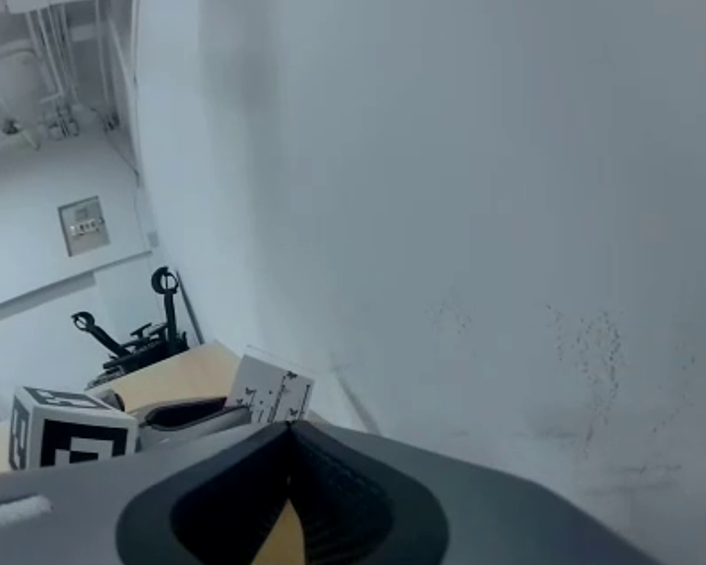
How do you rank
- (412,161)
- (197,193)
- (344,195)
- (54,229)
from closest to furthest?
(412,161) → (344,195) → (197,193) → (54,229)

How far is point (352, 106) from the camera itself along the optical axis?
17.5cm

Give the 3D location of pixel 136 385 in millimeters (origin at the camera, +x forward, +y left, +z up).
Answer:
(617, 642, -320)

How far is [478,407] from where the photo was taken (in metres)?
0.18

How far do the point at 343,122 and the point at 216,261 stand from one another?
505 millimetres

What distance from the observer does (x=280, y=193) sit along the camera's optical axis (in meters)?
0.28

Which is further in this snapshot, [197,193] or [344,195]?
[197,193]

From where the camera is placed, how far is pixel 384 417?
278mm

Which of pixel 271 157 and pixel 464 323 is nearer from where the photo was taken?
pixel 464 323

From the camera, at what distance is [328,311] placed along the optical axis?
28.7 centimetres

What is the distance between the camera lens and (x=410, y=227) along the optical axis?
7.09 inches

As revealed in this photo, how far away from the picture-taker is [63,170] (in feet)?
5.30

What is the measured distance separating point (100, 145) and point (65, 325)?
1939 millimetres

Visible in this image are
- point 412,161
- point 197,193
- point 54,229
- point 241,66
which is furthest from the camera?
point 54,229

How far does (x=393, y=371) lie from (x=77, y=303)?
10.256 ft

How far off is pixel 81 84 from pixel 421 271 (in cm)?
314.7

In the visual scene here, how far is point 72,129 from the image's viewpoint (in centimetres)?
157.3

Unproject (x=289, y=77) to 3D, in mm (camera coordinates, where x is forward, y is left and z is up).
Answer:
(205, 48, 185)

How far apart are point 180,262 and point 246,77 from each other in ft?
3.89

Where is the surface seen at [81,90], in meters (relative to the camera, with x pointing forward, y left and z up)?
(1.338, 2.300, 1.814)

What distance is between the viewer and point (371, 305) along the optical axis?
23.4 centimetres

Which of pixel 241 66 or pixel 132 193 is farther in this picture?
pixel 132 193
